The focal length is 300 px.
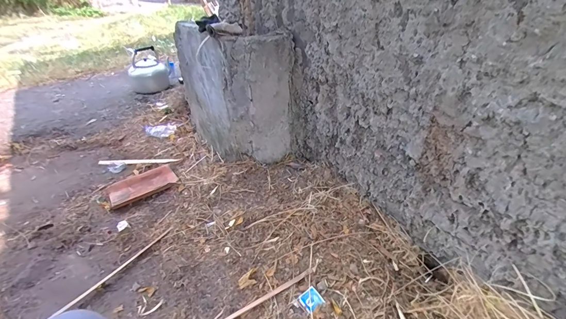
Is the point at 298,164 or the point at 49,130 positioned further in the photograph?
the point at 49,130

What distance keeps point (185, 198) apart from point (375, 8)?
1.015 metres

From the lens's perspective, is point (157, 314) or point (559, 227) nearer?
point (559, 227)

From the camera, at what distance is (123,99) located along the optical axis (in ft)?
6.956

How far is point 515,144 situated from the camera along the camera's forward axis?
70.5cm

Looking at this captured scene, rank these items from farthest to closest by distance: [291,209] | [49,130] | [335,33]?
[49,130], [291,209], [335,33]

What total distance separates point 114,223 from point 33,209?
424 millimetres

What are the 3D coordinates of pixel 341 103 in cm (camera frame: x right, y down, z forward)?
(21.7, -20.7, 111.2)

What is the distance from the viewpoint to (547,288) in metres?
0.740

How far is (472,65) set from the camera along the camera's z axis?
2.368ft

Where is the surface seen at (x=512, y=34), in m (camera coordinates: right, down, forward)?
(0.488, -0.265, 0.638)

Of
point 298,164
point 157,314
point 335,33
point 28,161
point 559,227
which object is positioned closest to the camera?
point 559,227

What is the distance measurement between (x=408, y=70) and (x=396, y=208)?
1.559 ft

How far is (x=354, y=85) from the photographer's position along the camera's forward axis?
1034mm

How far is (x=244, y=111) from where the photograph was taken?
1255 mm

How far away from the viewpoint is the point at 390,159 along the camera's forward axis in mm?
1017

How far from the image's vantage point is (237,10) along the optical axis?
58.18 inches

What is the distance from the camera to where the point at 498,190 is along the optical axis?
0.767 m

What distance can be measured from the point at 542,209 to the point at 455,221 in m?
0.218

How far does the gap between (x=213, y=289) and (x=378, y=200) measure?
65.7 cm

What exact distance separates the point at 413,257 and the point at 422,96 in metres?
0.511

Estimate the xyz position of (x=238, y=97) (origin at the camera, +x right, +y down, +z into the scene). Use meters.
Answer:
(-0.186, -0.260, 1.257)

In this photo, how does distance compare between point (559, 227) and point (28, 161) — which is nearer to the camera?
point (559, 227)
